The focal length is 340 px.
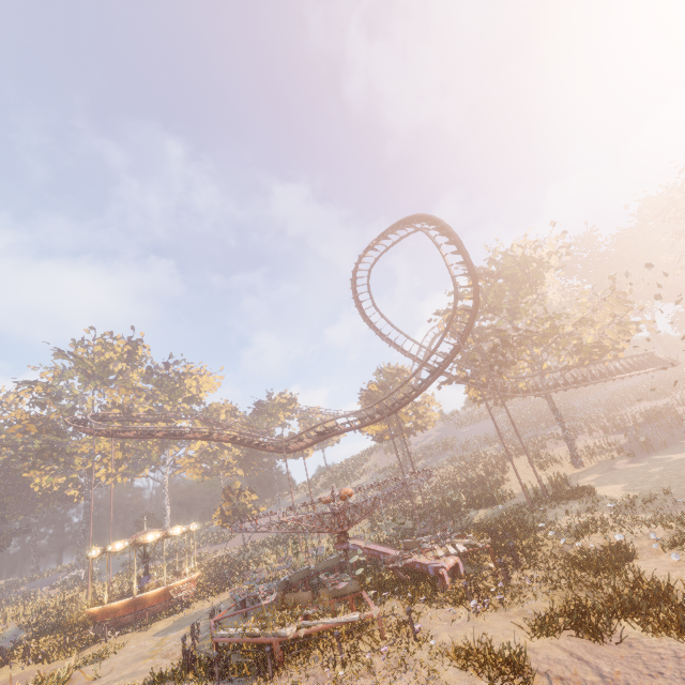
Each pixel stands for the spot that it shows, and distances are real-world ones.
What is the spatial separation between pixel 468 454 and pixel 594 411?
656 inches

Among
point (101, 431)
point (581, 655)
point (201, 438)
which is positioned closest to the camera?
point (581, 655)

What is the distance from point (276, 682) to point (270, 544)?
31606 mm

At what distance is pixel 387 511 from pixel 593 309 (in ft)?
87.3

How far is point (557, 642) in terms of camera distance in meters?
7.47

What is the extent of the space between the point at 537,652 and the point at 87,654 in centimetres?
2246

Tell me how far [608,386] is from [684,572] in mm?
66245

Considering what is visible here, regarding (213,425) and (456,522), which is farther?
(213,425)

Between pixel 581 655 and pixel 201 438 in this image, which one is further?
pixel 201 438

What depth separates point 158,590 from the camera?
24.5 meters

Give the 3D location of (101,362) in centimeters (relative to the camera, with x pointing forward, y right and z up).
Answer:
(6575, -4633, -380)

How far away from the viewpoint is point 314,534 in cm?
3506

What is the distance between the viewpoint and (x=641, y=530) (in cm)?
1158

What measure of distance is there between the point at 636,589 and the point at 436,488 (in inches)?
1216

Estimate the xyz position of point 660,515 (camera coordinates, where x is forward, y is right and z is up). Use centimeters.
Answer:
(1228, 1142, -620)

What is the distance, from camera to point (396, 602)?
1246 cm

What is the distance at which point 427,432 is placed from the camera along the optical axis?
75688mm

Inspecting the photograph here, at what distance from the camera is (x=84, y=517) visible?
58.2m

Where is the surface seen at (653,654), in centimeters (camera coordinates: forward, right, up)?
(666, 604, -606)

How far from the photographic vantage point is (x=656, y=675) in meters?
6.08

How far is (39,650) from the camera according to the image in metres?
19.5

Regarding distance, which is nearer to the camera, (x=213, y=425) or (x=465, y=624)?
(x=465, y=624)

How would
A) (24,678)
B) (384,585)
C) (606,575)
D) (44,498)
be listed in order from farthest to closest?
(44,498) → (24,678) → (384,585) → (606,575)
